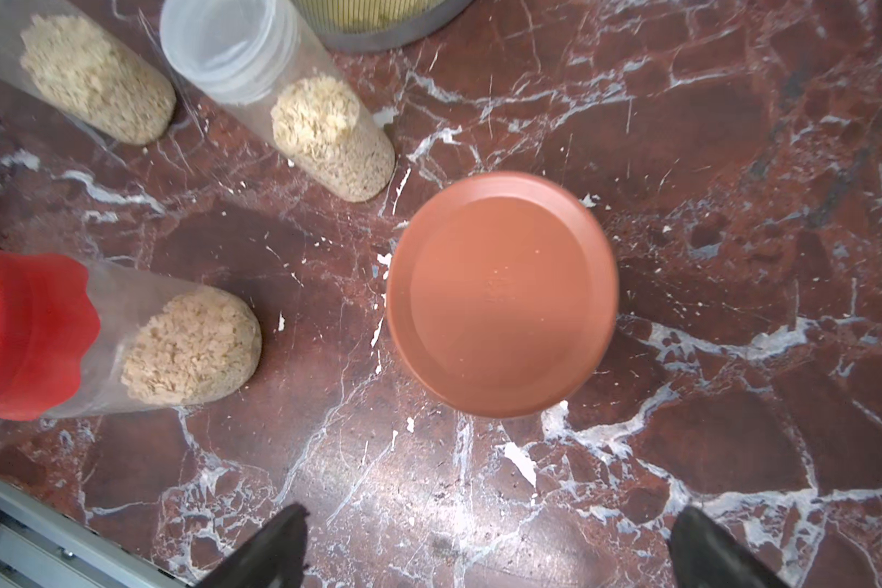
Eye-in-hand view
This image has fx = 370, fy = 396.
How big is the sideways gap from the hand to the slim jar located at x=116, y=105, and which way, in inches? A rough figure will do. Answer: left 11
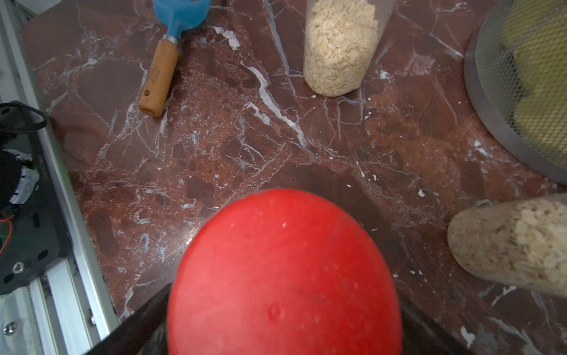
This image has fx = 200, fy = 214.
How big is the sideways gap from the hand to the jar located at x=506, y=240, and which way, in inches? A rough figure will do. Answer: right 6
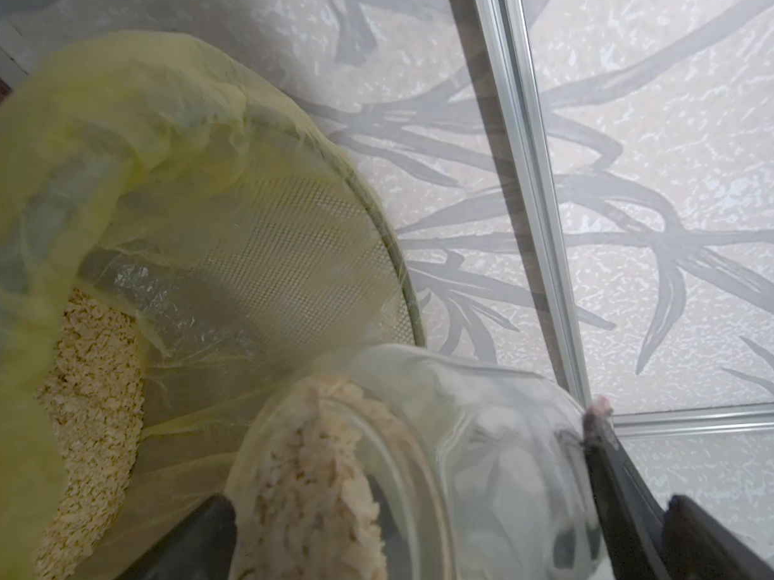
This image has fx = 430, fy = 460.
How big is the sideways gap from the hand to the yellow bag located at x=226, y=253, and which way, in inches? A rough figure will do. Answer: left 6
